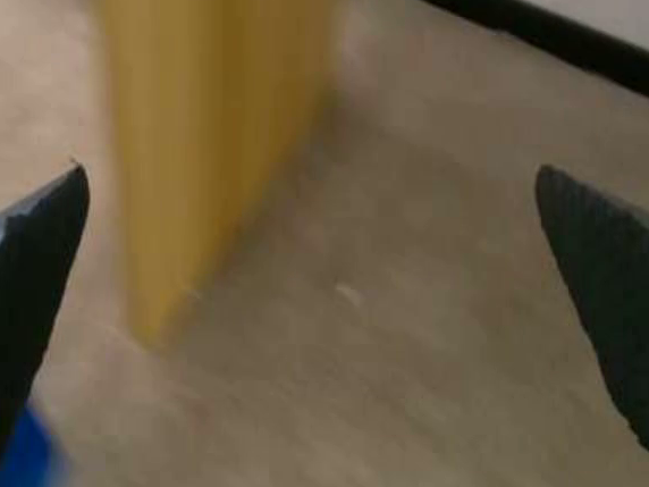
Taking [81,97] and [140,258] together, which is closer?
[140,258]

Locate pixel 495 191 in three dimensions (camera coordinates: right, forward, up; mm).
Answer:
(205, 687, 49)

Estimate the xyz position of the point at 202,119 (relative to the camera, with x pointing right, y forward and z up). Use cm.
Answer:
(-10.2, 44.5, 7.7)

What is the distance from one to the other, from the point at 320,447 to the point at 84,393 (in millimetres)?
210

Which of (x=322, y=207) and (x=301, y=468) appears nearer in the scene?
(x=301, y=468)

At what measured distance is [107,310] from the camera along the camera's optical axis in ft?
1.707

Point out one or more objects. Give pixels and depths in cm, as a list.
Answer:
- table leg [225, 32]: 43.2 cm

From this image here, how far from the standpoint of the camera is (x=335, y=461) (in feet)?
1.573

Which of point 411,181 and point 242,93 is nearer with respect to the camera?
point 242,93

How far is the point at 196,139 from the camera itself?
446mm

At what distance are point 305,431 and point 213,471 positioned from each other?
83mm

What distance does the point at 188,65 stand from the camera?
396 mm

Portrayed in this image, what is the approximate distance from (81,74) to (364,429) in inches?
20.01

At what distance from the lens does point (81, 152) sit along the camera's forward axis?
62.7 centimetres

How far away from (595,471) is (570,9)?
0.534 m

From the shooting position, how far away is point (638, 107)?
82.1cm

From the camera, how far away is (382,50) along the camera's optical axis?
819mm

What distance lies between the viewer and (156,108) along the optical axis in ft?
1.226
